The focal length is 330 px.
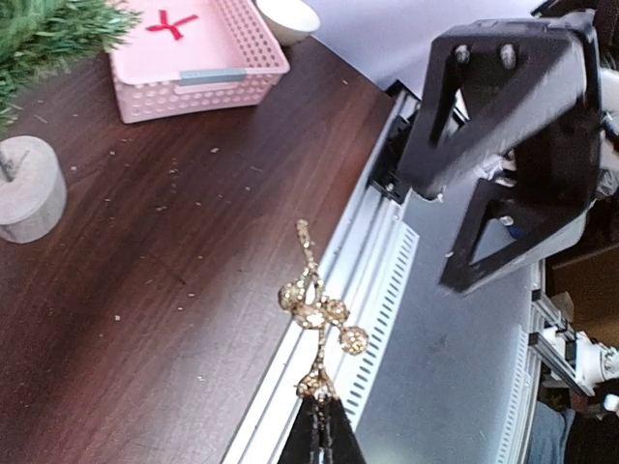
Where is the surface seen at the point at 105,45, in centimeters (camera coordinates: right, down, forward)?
(-13.5, -12.4, 15.0)

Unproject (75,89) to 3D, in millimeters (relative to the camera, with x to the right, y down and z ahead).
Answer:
(-305, -192, 300)

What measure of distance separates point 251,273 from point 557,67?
323 mm

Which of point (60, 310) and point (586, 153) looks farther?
point (60, 310)

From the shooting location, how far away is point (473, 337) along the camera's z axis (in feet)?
1.593

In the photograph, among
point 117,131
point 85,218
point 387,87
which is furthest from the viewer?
point 387,87

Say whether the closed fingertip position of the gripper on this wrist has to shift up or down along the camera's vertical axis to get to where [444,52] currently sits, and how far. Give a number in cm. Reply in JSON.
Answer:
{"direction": "up", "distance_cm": 13.0}

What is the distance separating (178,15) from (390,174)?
441 millimetres

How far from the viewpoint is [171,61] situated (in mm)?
378

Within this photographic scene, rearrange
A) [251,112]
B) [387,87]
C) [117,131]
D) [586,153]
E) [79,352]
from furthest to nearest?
[387,87] → [251,112] → [117,131] → [79,352] → [586,153]

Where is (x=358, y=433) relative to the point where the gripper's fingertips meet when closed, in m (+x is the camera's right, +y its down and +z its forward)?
(0.046, 0.172, 0.243)

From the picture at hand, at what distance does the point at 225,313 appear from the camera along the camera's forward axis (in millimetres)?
317

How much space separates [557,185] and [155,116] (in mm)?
395

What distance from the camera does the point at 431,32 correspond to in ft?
1.714

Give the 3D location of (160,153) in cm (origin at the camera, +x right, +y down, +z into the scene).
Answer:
(-18.2, -10.2, 33.6)

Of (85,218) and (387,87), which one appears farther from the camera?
(387,87)

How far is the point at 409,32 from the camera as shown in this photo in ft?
1.776

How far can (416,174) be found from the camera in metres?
0.097

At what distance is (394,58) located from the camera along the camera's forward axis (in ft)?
1.972

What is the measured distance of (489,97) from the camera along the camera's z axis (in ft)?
0.352

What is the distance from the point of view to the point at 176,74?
283 millimetres

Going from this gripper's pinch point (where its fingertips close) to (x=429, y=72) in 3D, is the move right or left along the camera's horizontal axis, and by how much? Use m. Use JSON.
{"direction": "right", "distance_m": 0.044}

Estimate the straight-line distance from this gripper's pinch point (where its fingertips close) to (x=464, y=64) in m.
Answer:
0.137

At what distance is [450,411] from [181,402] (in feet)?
1.217

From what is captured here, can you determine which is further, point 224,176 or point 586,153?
point 224,176

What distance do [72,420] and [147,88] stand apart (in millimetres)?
332

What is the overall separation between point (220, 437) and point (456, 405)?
0.348 meters
